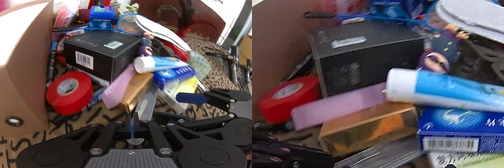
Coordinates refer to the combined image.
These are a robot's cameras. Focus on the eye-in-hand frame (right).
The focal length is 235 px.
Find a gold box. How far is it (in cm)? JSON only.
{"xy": [368, 128], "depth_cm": 18.5}
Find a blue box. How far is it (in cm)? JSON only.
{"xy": [487, 128], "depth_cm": 16.0}
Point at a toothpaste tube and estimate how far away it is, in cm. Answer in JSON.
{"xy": [455, 93], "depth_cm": 17.6}
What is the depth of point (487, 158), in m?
0.167
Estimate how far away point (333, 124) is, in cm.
18.9
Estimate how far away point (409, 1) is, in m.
0.258
